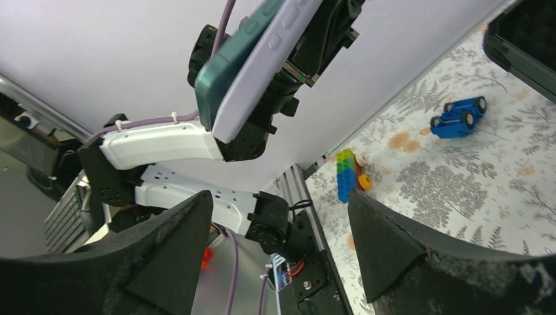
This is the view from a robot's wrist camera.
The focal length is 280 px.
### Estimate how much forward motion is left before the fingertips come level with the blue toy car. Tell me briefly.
24.2 cm forward.

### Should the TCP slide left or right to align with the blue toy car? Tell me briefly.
My answer: right.

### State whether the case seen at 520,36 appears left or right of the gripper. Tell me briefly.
right

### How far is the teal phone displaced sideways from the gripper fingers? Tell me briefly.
My estimate is 2.4 cm left.

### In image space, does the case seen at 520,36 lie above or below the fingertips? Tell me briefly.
The case seen at 520,36 appears above the fingertips in the shot.

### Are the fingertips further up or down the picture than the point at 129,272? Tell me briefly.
The fingertips are further up in the picture.

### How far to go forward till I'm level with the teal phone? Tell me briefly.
2.2 cm.

